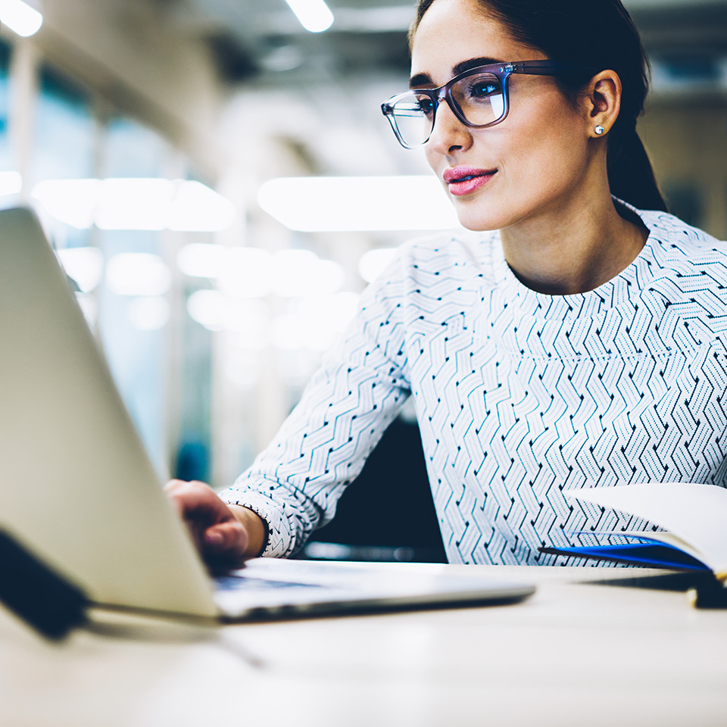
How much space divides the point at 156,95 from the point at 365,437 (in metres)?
4.98

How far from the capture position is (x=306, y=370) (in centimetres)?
1131

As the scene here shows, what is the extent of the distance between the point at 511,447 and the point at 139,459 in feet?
2.30

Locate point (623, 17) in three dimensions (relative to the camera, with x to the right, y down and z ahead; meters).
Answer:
(0.39, -0.52, 1.17)

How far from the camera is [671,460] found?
102 cm

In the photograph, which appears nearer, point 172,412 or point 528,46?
point 528,46

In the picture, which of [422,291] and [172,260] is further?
[172,260]

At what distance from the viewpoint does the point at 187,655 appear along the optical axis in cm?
43

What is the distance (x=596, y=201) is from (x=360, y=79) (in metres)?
5.55

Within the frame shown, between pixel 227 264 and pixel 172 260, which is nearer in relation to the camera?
pixel 172 260

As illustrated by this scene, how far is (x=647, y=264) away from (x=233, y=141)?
6.68m

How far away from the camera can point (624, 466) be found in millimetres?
1016

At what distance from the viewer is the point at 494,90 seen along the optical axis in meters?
1.05

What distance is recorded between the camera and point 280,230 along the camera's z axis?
375 inches

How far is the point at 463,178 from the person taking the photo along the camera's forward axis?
42.6 inches

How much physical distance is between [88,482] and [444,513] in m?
0.76

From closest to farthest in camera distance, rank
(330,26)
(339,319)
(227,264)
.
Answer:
(330,26), (227,264), (339,319)

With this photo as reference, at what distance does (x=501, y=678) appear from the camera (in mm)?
390

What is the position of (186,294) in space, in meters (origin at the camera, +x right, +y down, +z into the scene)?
(-1.51, -0.59, 6.57)

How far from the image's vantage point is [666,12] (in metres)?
5.20

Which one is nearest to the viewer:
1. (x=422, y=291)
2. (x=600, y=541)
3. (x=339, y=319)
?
(x=600, y=541)

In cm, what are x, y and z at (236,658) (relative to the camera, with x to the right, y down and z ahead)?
(-7, 16, 42)

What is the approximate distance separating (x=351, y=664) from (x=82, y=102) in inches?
196
